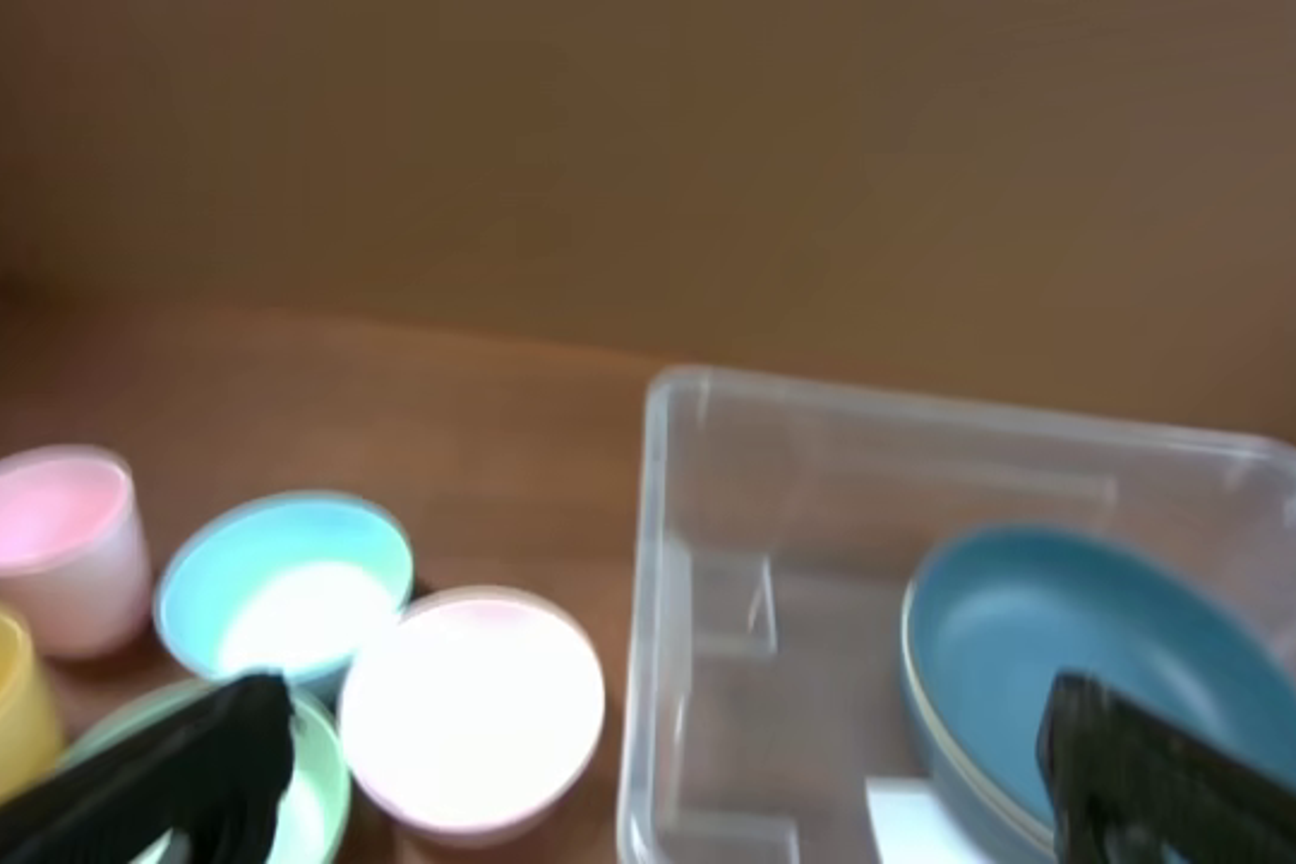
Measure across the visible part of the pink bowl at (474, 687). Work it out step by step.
Real size ~ 11.6 cm
Edge pixels: (385, 811), (561, 610)
Size in pixels = sqrt((561 - 385)**2 + (811 - 610)**2) = 267 px
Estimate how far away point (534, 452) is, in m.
0.562
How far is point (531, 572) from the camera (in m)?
0.477
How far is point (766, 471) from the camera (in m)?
0.461
